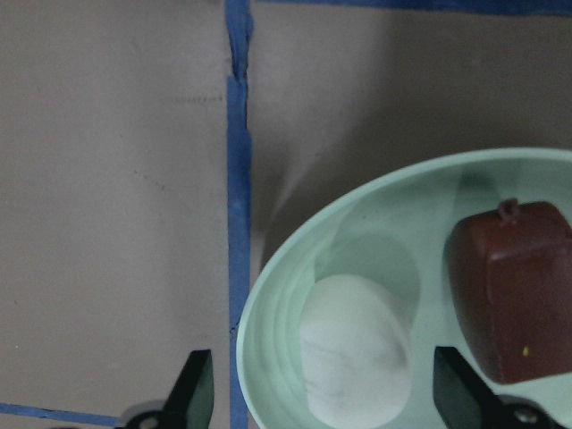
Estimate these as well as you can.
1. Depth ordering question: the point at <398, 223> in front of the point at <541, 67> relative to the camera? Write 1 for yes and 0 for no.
0
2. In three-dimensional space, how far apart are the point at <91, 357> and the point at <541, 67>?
about 0.250 meters
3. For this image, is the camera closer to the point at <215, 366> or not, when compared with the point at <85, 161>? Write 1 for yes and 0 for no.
0
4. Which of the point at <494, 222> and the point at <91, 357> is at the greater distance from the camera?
the point at <91, 357>
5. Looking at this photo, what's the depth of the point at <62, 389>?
about 0.243 meters
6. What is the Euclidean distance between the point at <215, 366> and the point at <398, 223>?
about 0.126 meters
